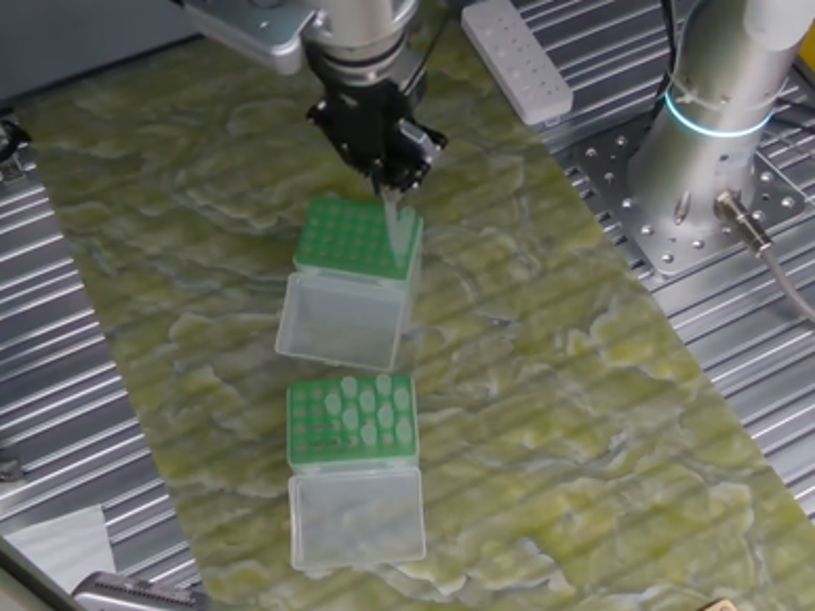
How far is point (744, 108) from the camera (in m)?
1.04
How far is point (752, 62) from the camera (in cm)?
98.0
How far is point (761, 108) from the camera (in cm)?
105.1
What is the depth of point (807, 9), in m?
0.93
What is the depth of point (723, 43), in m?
0.97
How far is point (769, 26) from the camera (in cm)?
93.0
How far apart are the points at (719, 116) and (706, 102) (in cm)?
2.3
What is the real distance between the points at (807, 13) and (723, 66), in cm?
9.4
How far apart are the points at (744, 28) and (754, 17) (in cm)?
2.2
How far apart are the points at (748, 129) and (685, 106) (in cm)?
7.7
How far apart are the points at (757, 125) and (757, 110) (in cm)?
3.1
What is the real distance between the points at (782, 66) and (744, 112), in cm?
6.3
